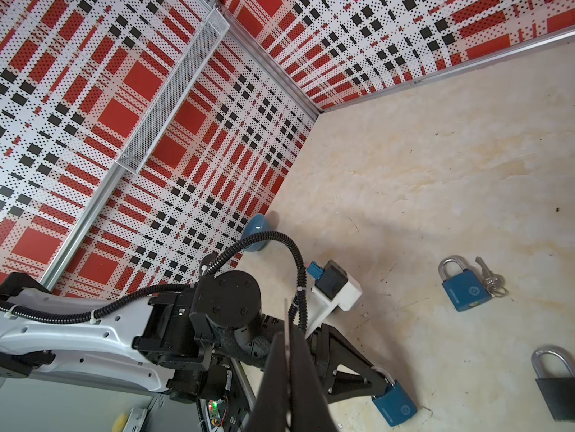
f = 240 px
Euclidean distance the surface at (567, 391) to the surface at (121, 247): 863 mm
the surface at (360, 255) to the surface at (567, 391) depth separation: 238 mm
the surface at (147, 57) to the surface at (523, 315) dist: 889 mm
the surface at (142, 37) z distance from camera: 631 mm
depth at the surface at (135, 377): 412 mm
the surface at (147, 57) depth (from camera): 643 mm
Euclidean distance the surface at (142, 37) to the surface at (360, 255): 752 mm
